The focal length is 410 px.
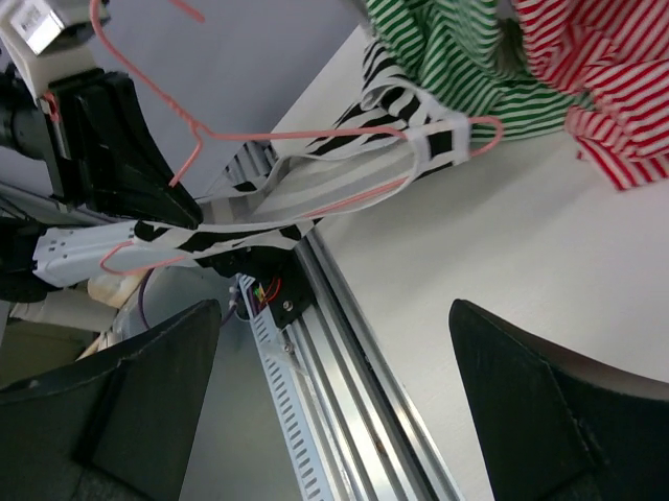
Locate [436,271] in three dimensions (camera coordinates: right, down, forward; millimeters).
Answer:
(101, 17, 424)

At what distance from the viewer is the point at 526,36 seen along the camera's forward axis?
28.7 cm

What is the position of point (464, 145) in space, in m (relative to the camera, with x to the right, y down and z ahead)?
(0.106, -0.092, 0.343)

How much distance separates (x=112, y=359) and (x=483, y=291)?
347 millimetres

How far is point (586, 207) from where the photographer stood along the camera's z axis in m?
0.346

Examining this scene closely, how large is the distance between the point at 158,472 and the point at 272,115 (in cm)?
75.0

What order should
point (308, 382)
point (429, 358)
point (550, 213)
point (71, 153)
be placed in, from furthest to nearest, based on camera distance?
point (308, 382) → point (429, 358) → point (550, 213) → point (71, 153)

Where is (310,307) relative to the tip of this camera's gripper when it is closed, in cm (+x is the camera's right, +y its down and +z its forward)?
(-3.4, 4.8, 37.8)

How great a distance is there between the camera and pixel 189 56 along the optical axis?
0.651 meters

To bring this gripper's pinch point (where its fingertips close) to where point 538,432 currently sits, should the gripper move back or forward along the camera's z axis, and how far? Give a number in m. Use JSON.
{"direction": "back", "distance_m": 0.065}

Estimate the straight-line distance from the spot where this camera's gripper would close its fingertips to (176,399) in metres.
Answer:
0.061

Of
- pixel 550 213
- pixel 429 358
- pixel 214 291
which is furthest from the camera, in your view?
pixel 214 291

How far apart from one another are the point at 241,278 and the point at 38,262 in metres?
0.266

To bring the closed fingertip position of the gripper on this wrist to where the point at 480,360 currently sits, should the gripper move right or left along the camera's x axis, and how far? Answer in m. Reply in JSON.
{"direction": "right", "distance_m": 0.043}

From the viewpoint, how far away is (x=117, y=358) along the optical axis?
0.090 metres

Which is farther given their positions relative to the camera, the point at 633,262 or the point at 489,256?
the point at 489,256

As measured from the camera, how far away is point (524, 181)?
1.286 feet

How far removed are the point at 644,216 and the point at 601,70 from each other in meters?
0.117

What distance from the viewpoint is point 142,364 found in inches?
3.57

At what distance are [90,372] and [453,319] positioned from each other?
0.112 meters

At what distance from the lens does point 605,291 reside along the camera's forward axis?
0.317 meters

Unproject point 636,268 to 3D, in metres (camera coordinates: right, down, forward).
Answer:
(0.227, 0.010, 0.308)

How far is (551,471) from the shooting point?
3.12 inches

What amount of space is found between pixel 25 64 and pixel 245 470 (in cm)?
47.5

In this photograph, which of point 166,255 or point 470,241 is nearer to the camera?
point 470,241

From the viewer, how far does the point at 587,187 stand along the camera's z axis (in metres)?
0.351

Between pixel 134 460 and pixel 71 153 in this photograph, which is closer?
pixel 134 460
